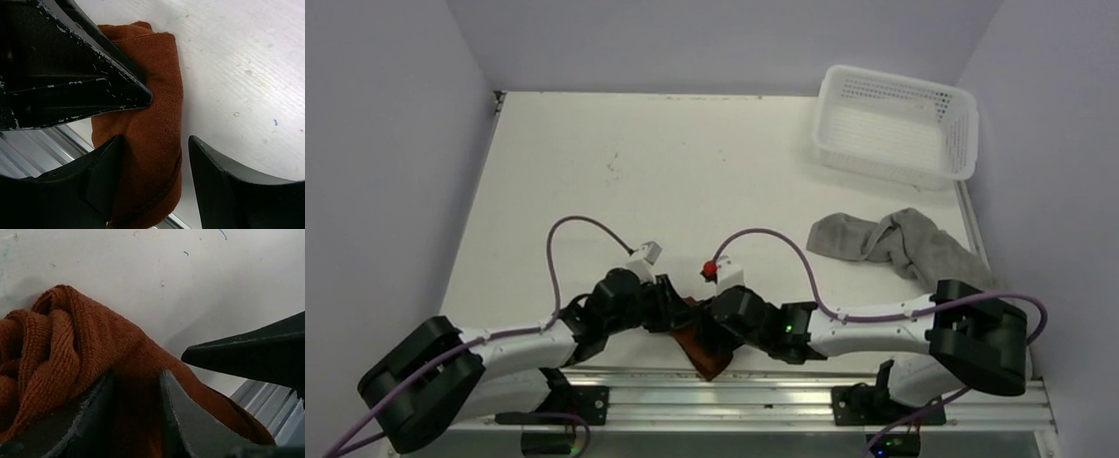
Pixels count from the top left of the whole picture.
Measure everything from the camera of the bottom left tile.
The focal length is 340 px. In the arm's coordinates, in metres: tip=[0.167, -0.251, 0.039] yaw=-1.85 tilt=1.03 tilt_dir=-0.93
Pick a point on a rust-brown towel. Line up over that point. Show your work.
Rust-brown towel: at (44, 352)
Going straight down, the gripper lands at: (135, 375)
Offset right in the image ≈ -0.041 m
Offset up in the image ≈ 0.015 m
Image right, in the arm's axes = (cos(yaw), sin(yaw)) = (cos(-1.85), sin(-1.85)) = (-0.276, -0.961)
Image up, in the arm's axes = (-sin(yaw), cos(yaw)) = (0.961, -0.276)
Move = offset right × image right + offset up × image up = -0.041 × (-0.276, -0.961) + 0.015 × (0.961, -0.276) = (0.026, 0.035) m
New position = tip + move = (0.167, -0.251) + (0.026, 0.035) = (0.193, -0.216) m
Length of the move = √(0.026² + 0.035²) = 0.044 m
Lined up before the move (within 0.02 m)? 0.044 ≥ 0.02, so no
